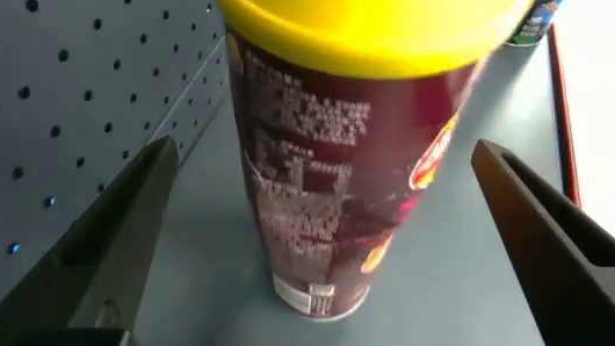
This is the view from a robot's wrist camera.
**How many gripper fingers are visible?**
Two

**Checking: how far is pixel (568, 235) from my camera right now, in centimeters?**
Approximately 9.3 cm.

**From where the camera is, is the can at pixel (333, 185) the more distant one compared to pixel (490, 89)? True or false?**
False.

**What's the camera depth reading for pixel (82, 57), in centimeters?**
Approximately 19.4 cm.

**Need the closer of pixel (556, 81) and pixel (145, 47) to the camera.**
Pixel (145, 47).

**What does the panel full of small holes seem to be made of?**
Painted metal, by the look of it

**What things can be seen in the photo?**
A dark red canister with a yellow top, a grey panel with holes, part of another container, and two dark gripper fingers on either side.

